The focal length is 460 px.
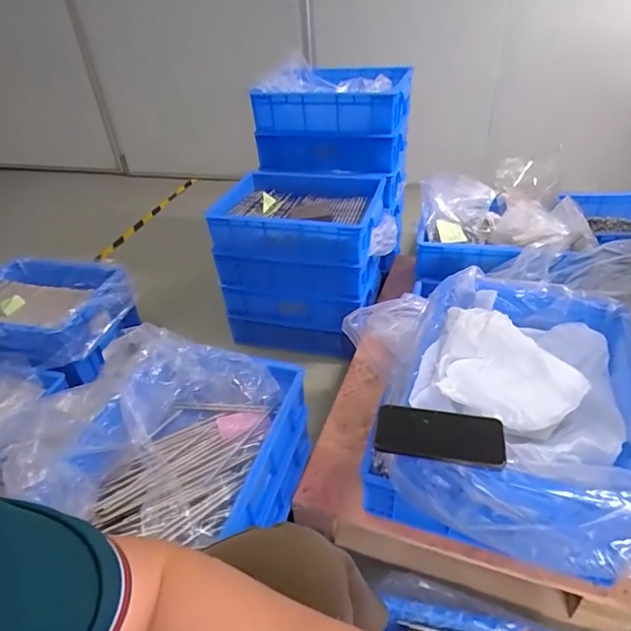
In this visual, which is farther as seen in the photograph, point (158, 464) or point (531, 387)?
point (158, 464)

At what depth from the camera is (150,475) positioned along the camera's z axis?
29.49 inches

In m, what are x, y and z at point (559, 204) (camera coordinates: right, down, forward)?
(0.620, -0.282, 1.169)

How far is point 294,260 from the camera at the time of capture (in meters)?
1.13

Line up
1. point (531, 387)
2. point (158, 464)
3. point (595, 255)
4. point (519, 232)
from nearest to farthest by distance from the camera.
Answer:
point (531, 387), point (158, 464), point (595, 255), point (519, 232)

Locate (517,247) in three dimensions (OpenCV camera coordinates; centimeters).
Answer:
(46.5, -15.7, 106.0)

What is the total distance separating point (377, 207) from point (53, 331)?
87.1cm

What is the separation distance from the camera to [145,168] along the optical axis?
2.62 metres

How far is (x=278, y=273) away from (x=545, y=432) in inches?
28.02

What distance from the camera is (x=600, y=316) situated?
0.79 meters

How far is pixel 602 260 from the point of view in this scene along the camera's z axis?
97.8cm

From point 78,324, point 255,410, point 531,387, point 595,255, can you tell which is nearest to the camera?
point 531,387

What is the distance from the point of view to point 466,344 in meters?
0.70

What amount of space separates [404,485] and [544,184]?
0.90 m

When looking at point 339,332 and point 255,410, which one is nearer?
point 255,410

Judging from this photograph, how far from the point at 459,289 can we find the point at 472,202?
390 mm

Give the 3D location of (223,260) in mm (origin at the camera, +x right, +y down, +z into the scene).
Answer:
(-245, -145, 1222)

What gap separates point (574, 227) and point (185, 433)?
99.5 centimetres

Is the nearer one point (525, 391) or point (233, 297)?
point (525, 391)

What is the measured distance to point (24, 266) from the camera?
1.49 m

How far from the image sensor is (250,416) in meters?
0.85

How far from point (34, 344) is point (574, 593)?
1.28 metres

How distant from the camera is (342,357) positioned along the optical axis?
1.30m
